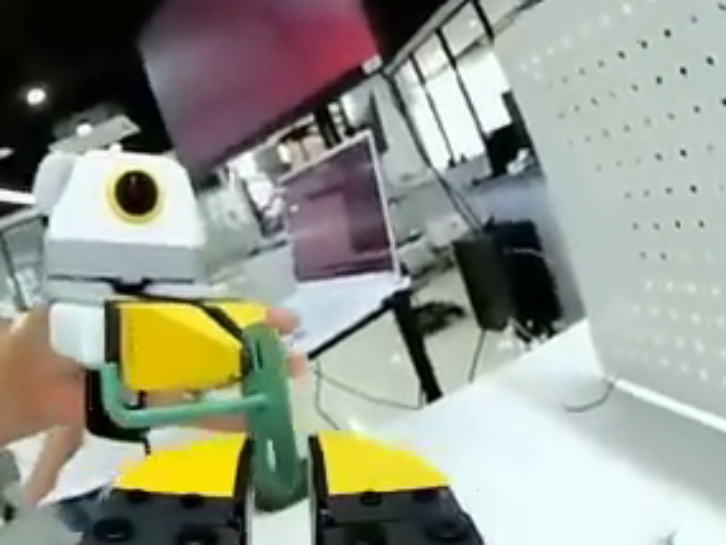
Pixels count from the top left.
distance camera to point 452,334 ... 3.16 m
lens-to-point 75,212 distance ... 0.22 m
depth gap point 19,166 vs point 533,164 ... 1.92 m
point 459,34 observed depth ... 5.44 m
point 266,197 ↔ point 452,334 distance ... 2.58 m
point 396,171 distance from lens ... 5.45 m
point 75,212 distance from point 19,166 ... 5.60 m
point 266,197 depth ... 5.01 m
